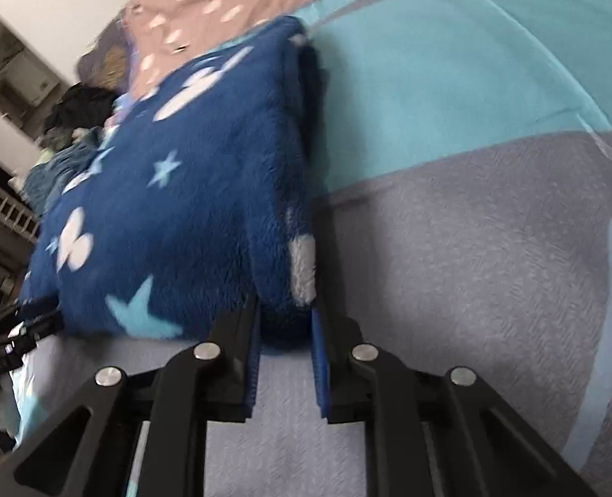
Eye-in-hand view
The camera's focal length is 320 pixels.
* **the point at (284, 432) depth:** 0.112 m
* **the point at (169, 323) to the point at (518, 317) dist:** 0.148 m
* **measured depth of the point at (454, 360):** 0.093 m
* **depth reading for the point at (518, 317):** 0.087 m
